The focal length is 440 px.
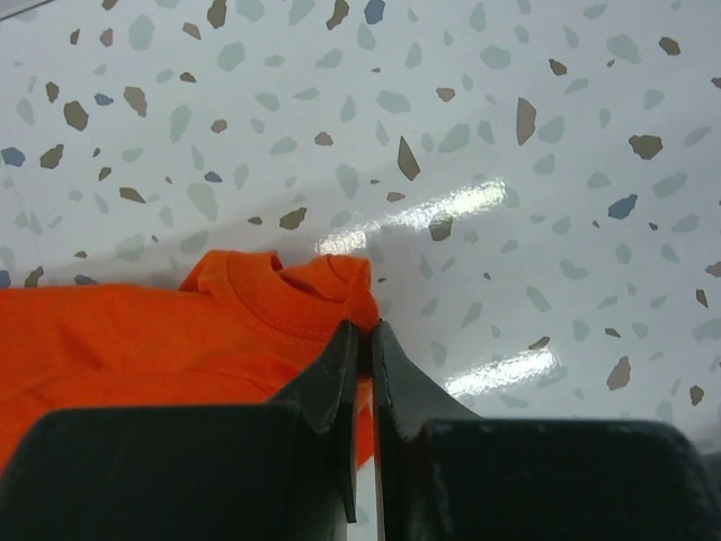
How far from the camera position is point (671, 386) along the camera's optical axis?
275 mm

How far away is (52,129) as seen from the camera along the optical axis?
0.910 ft

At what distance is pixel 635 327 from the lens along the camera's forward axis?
273mm

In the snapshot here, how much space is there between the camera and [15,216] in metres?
0.283

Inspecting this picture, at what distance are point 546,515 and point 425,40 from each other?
28.5 cm

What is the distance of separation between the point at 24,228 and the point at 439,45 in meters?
0.287

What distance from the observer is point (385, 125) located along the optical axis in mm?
270

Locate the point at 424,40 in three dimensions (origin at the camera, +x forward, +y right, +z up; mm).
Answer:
(265, 33, 143)

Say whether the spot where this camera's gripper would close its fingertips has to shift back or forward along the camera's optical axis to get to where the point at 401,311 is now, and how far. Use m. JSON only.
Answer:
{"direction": "forward", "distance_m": 0.128}

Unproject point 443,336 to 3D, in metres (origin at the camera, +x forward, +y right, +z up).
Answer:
(0.278, 0.046, -0.037)

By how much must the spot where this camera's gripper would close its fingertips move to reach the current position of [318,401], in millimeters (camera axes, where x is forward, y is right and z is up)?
(-69, -8, -5)

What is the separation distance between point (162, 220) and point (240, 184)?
0.181 ft

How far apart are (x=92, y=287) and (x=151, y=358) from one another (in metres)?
0.053

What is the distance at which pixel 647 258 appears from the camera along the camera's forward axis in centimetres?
27.0

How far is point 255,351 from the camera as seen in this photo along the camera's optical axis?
0.257 m

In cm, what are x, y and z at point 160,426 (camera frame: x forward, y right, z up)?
(3.3, -1.6, -1.1)

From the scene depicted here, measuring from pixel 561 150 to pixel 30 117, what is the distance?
0.332 metres

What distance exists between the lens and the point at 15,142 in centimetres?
27.9

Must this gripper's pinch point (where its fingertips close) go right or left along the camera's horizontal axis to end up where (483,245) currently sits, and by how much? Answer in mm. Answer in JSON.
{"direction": "right", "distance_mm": 72}

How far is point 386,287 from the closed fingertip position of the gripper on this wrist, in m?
0.129

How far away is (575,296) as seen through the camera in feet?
0.896

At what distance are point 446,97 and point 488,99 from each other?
0.082 ft
